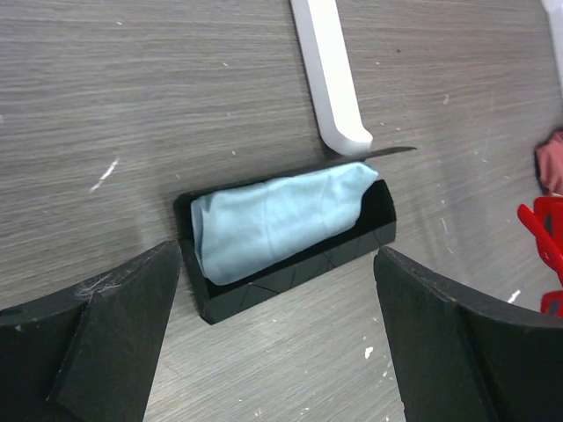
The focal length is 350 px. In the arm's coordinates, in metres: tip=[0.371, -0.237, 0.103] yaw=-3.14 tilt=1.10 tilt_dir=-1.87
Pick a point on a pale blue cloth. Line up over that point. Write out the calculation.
Pale blue cloth: pixel (249, 228)
Spot straight below the gripper: (215, 253)
Gap right in the image ≈ 0.022 m
Gap up in the image ≈ 0.017 m
Image right, in the arm's axes = (cos(yaw), sin(yaw)) = (cos(-3.14), sin(-3.14)) = (-1.000, -0.002)
Image up, in the arm's axes = (-sin(yaw), cos(yaw)) = (0.002, -1.000)
Move = gap right * image right + gap up * image up = 0.022 * (-1.000, -0.002) + 0.017 * (0.002, -1.000) = (-0.022, -0.017) m
Target = tip + move = (0.371, -0.237) + (-0.022, -0.017) = (0.349, -0.254) m
Distance to move = sqrt((-0.022)^2 + (-0.017)^2) = 0.028 m
Already lined up (within 0.02 m)? 0.028 >= 0.02, so no
